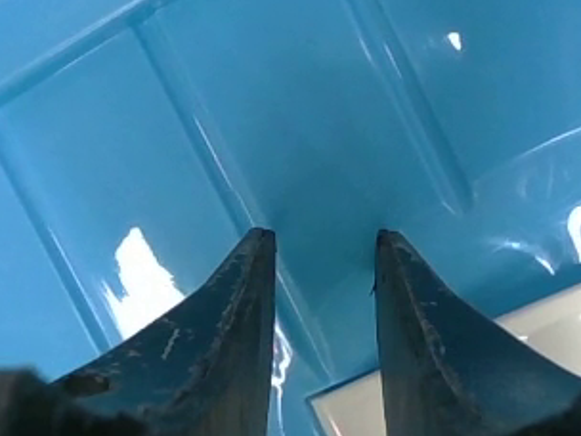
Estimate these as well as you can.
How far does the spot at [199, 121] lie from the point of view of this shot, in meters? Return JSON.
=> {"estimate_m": 0.154}
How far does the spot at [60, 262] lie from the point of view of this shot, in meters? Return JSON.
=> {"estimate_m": 0.172}
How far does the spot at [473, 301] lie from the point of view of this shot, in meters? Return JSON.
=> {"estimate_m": 0.150}
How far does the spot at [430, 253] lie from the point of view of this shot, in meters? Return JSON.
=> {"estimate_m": 0.150}
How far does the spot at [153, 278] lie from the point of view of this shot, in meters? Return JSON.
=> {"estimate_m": 0.167}
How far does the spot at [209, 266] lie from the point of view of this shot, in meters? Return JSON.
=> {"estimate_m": 0.163}
